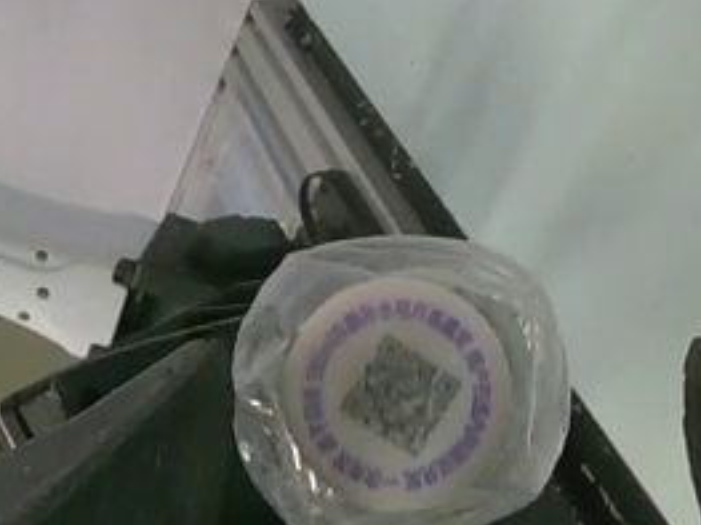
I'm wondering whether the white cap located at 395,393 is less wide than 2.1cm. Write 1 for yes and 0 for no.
0
